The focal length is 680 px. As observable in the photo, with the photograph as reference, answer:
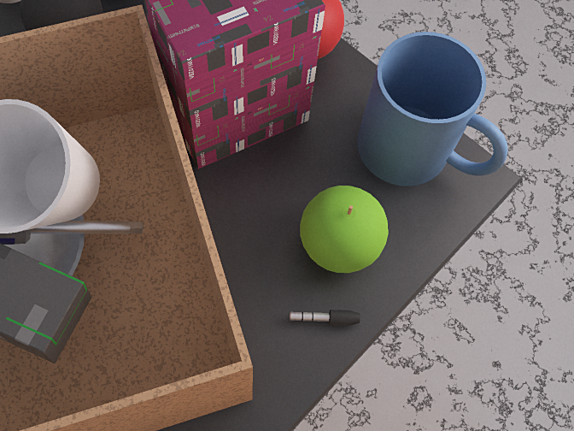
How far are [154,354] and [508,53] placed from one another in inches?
57.41

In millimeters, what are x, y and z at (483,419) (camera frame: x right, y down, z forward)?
(385, 399, 1344)

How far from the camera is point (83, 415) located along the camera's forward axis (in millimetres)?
359

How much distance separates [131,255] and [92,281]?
0.113 feet

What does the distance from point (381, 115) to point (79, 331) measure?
0.883 ft

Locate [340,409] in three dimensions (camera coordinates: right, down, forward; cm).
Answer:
(10.4, 37.9, 133.8)

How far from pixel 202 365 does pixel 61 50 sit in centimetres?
24.4

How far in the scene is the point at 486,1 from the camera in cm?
176.1

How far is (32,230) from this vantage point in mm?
466

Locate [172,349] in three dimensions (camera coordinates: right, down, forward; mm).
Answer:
(-83, 97, 492)

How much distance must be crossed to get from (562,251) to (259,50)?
48.24 inches

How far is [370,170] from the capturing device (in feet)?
1.837

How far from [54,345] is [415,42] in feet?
1.068

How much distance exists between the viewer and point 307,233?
490 mm

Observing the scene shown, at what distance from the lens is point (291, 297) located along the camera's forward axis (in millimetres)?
515

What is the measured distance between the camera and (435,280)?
1.453 m

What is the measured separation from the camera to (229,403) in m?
0.464

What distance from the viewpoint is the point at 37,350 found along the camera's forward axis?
38.7 cm
